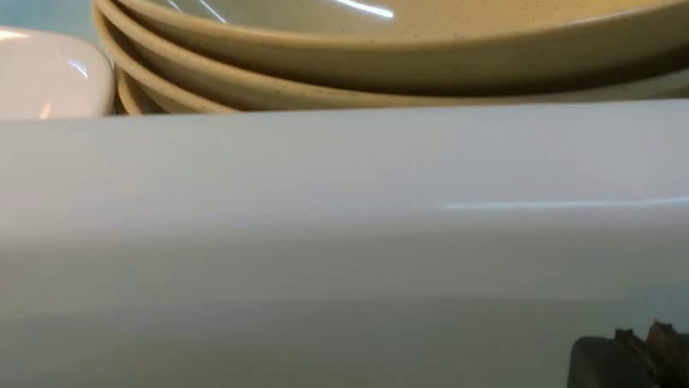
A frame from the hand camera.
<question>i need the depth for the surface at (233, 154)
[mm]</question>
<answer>138 mm</answer>
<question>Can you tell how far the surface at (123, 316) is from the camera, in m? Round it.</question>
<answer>0.14 m</answer>
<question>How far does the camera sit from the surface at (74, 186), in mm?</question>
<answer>131 mm</answer>
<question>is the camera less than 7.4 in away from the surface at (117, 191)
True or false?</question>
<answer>true</answer>
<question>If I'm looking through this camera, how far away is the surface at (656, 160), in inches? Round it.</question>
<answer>6 in</answer>
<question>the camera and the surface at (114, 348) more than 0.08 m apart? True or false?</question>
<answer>true</answer>
